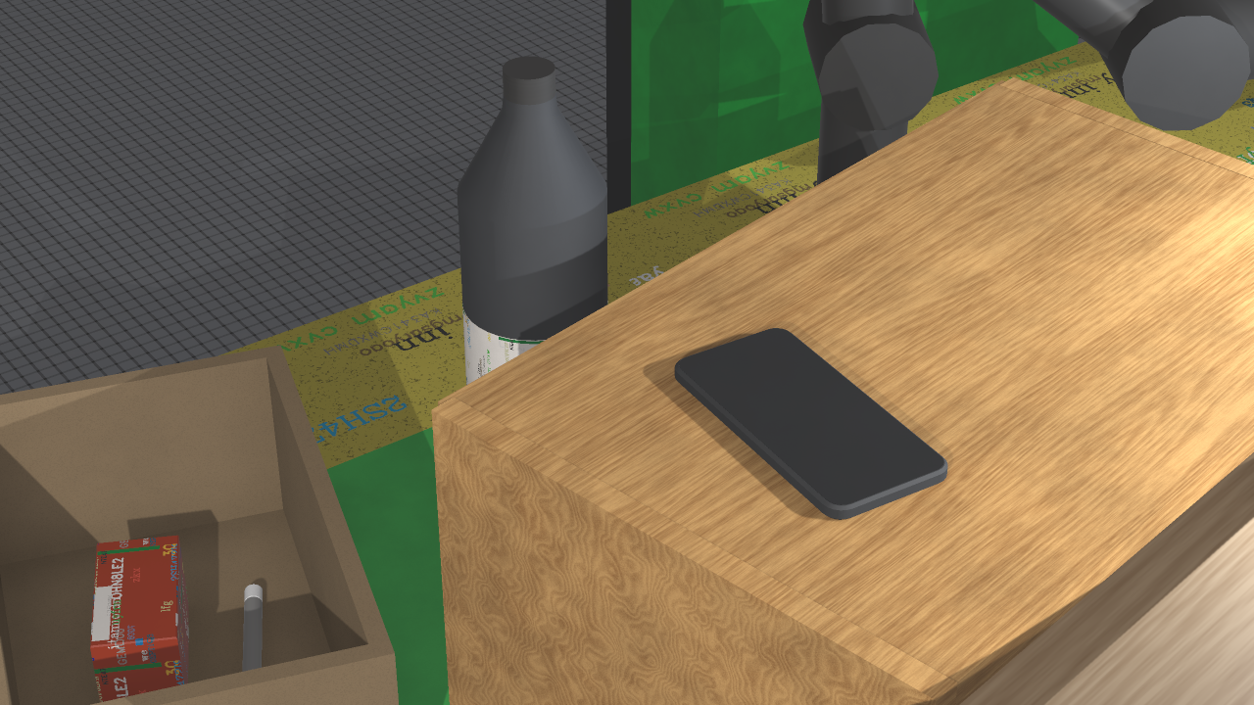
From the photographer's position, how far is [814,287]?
114.5cm

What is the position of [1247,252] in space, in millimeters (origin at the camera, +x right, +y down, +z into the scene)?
(338, -55, 1175)

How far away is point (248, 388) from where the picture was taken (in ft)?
4.355

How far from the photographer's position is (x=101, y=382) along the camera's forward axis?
4.256 feet

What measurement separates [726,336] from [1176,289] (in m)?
0.244

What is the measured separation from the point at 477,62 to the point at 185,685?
2.913m

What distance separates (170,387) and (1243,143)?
0.956 meters

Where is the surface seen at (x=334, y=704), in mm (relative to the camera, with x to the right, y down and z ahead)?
(-149, 180, 1100)

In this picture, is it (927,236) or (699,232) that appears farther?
(699,232)

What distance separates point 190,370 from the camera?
1.308 m

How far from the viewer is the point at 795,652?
930 millimetres

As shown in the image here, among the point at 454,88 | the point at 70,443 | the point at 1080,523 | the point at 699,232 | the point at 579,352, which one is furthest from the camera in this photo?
the point at 454,88

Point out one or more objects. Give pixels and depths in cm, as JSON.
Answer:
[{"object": "box", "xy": [139, 617], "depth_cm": 121.3}]

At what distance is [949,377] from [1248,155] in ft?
2.682

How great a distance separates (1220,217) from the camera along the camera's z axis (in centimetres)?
120.6

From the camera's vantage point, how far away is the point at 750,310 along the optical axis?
1125mm

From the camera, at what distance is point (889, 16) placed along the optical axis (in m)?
1.455

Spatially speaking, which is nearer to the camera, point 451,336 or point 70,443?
point 70,443
